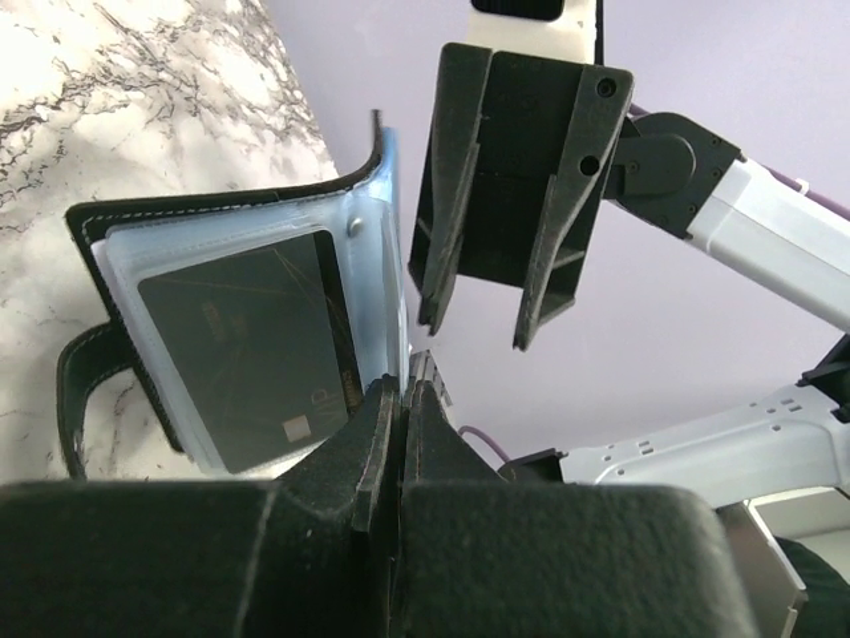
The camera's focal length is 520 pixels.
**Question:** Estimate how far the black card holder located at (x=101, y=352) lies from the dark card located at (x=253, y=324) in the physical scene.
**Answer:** Around 3.2 in.

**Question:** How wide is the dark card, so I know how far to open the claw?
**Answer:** Around 2.1 in.

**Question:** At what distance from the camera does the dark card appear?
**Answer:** Around 6.3 in.

